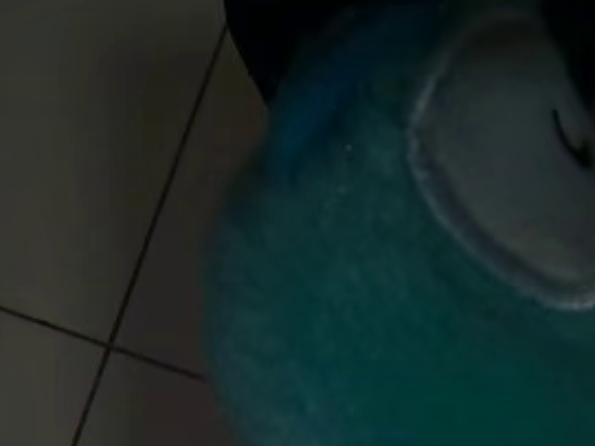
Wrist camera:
Measured from the camera, the teal plush near <444, 321> is 64 mm away.
Pixel <247, 337> lies at roughly 69 mm from the camera.
The depth of pixel <466, 240> is 65 mm.
The camera is separated from pixel <1, 236> by 684 mm.
Along the camera's viewing axis, pixel <440, 45> is 70 mm out.
Measured from the camera, pixel <400, 229> is 64 mm away.
The teal plush near <444, 321> and pixel <440, 45> sit about 22 mm from each other.
